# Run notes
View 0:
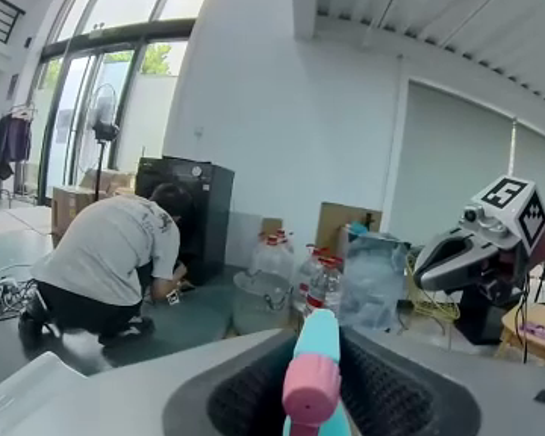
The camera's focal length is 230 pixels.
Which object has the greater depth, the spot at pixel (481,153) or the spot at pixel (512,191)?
spot at pixel (481,153)
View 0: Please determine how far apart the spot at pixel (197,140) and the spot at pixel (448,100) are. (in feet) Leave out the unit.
9.6
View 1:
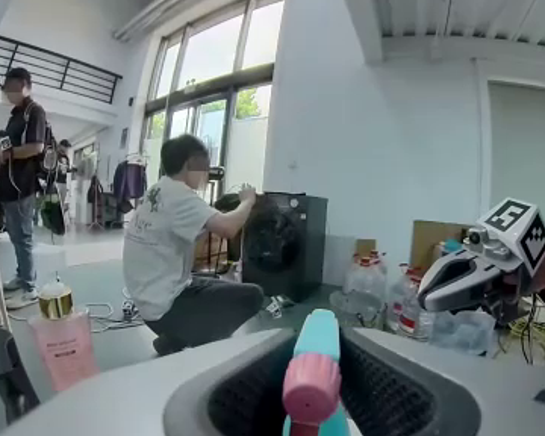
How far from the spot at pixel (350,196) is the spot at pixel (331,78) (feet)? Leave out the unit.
4.7
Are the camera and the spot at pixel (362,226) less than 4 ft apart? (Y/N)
N.
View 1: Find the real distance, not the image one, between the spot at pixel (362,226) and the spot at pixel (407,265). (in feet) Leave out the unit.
2.2
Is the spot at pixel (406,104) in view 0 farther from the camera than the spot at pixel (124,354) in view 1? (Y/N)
Y.
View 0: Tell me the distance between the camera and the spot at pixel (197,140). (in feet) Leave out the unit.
7.8
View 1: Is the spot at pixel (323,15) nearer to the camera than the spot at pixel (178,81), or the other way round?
spot at pixel (323,15)
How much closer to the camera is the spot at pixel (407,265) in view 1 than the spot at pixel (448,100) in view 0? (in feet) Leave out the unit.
1.0
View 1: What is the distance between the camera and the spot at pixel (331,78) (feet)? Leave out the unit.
7.8
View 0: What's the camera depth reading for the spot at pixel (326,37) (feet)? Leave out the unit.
6.7
